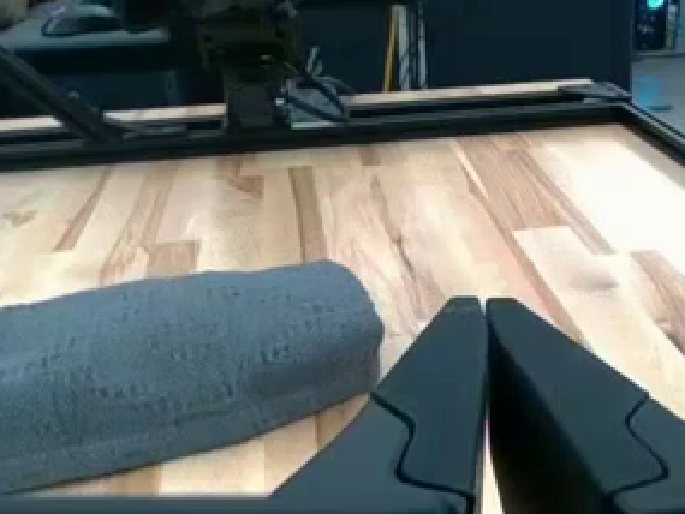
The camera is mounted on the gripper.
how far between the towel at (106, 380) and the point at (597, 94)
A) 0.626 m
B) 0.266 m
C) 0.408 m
A
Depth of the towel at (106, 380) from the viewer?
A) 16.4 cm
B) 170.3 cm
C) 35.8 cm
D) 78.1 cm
C
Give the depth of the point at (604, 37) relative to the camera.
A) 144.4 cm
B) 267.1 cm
B
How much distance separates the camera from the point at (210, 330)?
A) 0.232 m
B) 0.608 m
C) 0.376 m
C
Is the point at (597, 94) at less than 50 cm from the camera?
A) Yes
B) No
B
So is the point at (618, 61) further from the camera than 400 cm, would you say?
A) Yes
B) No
B
